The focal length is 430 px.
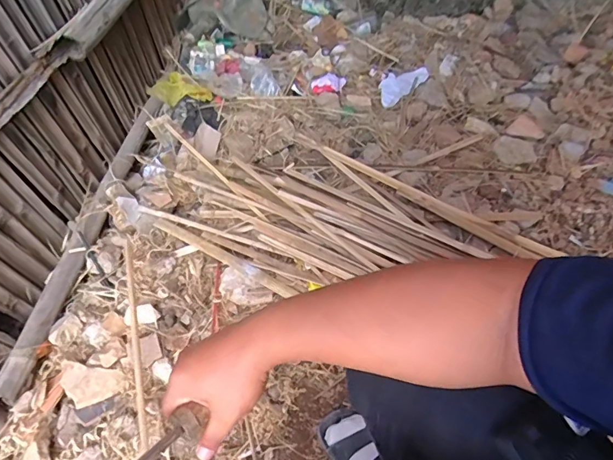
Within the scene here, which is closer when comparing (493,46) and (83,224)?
(83,224)

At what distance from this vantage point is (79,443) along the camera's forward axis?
2.319 feet

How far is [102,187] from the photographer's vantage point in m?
1.01

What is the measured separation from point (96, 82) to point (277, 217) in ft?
1.81

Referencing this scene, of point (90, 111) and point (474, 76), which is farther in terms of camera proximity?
point (474, 76)

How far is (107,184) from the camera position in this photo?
1006 millimetres

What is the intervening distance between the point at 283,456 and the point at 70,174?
28.64 inches

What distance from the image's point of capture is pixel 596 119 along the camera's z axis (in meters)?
1.09

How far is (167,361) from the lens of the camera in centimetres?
81.0

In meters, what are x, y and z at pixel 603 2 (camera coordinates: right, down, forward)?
(0.942, -0.721, 1.359)

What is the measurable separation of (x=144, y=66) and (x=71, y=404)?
0.95 meters

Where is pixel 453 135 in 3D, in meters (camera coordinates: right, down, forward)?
(0.379, -0.244, 1.104)

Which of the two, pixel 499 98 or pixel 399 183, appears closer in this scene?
pixel 399 183

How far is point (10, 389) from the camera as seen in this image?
722 mm

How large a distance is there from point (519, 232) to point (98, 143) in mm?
997

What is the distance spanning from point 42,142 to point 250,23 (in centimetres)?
87.2

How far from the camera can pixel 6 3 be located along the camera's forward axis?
0.78 meters

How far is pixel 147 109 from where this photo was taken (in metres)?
1.22

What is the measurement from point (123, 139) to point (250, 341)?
94.2 centimetres

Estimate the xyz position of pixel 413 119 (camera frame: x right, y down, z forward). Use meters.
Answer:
(0.294, -0.303, 1.174)

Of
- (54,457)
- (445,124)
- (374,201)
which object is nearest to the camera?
(54,457)

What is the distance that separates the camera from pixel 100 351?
2.592 feet

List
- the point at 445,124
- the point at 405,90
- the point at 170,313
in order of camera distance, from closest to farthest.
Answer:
the point at 170,313
the point at 445,124
the point at 405,90
